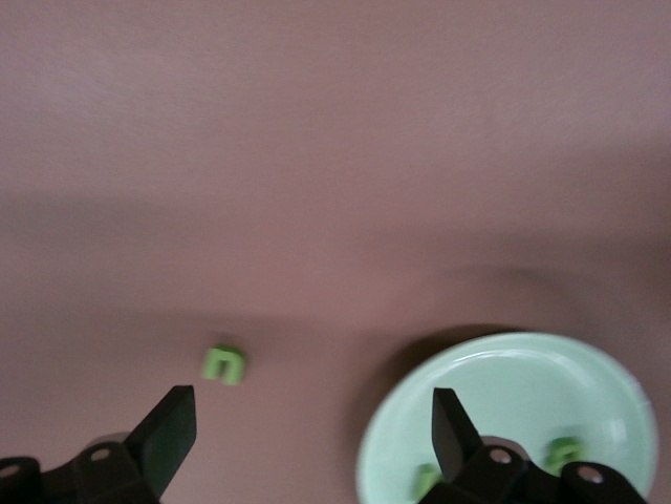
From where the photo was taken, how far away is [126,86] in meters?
0.241

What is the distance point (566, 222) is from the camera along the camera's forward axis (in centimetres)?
26.5

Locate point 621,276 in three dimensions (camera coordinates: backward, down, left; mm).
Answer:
(-274, 14, -192)

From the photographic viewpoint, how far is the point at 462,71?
0.799 ft

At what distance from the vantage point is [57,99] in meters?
0.242

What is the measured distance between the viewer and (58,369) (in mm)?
280

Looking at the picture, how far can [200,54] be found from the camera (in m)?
0.238

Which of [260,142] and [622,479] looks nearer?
[622,479]

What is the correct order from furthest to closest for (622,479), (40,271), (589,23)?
(40,271) > (589,23) > (622,479)

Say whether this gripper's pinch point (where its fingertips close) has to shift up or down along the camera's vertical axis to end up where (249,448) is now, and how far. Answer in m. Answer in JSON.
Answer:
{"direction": "down", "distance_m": 0.079}

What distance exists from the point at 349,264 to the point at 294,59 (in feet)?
0.425

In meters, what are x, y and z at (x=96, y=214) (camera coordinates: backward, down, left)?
(-0.257, -0.027, 0.154)

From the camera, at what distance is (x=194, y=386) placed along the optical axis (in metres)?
0.285

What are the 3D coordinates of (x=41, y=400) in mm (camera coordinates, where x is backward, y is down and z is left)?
(-285, 102, 211)

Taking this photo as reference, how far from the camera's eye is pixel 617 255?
270 millimetres

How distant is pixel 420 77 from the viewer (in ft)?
0.800

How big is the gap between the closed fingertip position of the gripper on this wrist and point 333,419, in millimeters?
140

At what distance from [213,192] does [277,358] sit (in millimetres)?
119

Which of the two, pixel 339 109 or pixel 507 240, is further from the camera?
pixel 507 240

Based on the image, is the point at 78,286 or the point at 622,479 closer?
the point at 622,479

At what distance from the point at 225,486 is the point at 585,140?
0.348 m

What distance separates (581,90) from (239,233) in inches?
9.07

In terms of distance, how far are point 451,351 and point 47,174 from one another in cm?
27.4

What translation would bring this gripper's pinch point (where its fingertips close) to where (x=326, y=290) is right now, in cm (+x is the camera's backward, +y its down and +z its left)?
(-10.7, -4.0, -0.2)

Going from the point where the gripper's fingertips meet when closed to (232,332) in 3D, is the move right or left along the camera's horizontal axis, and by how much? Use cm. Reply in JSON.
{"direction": "left", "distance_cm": 6.2}

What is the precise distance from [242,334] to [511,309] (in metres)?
0.184

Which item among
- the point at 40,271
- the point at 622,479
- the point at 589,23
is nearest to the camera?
the point at 622,479
